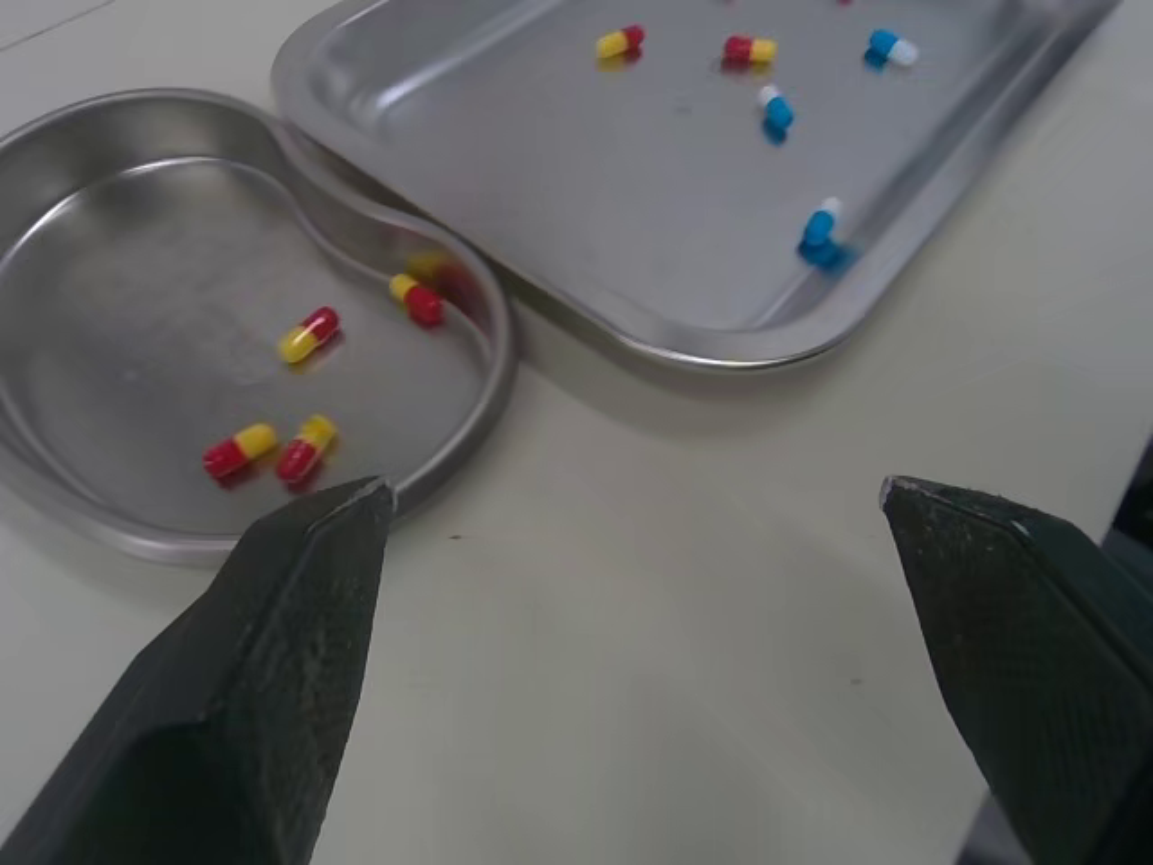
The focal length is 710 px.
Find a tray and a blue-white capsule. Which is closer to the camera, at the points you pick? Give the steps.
Tray: pixel (694, 265), depth ≈ 22.6 cm
Blue-white capsule: pixel (887, 44), depth ≈ 28.5 cm
Depths: 22.6 < 28.5
Closer to the camera: tray
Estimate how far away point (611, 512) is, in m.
0.180
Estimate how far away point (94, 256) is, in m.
0.223
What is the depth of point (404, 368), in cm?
20.8
